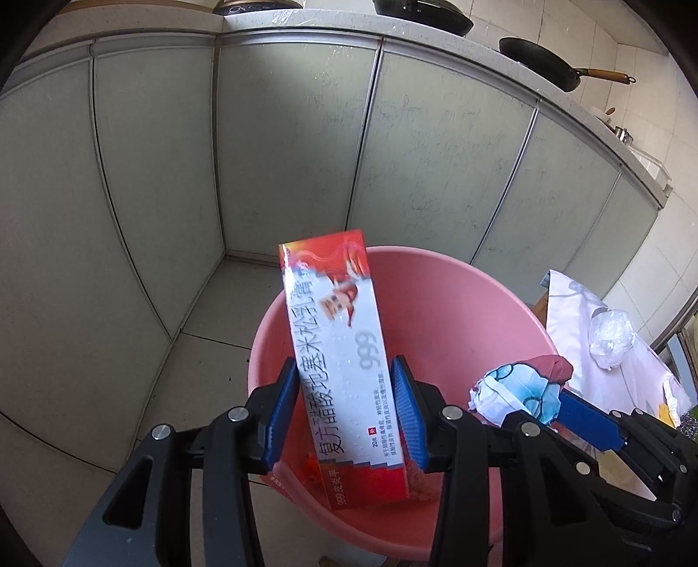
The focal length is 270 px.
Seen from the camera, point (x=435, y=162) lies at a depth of 56 centimetres.
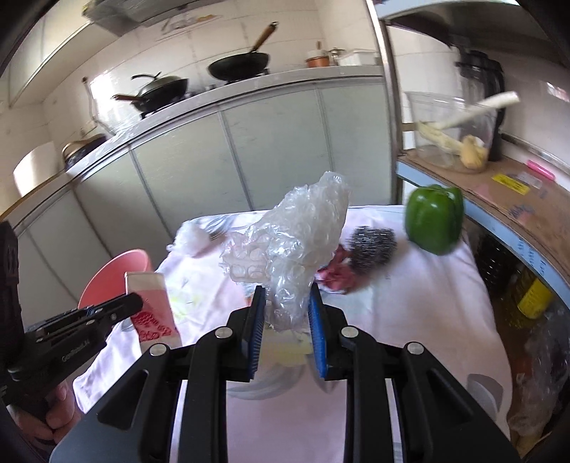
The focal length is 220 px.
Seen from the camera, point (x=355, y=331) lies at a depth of 8 centimetres.
